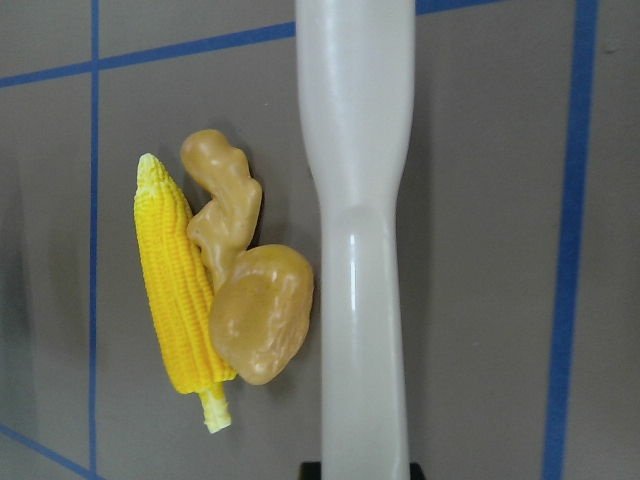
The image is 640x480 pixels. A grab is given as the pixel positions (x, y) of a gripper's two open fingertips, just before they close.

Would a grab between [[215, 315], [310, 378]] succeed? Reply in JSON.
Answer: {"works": true}

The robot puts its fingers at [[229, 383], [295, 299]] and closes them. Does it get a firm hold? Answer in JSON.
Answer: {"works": false, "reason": "finger_hits_object"}

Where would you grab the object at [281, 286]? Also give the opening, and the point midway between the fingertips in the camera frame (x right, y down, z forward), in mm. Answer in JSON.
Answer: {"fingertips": [[249, 247], [299, 372]], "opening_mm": 90, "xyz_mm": [-31, 47, 308]}

